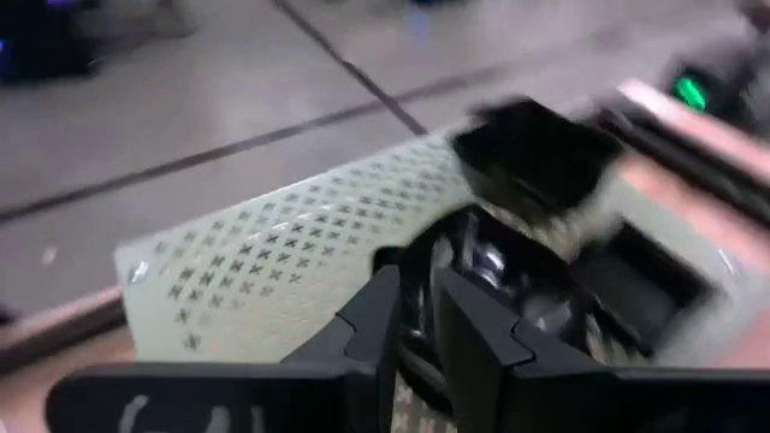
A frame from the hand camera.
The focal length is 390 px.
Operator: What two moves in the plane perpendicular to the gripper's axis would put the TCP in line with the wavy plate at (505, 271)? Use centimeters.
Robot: Right by 4.7 cm, then down by 3.3 cm
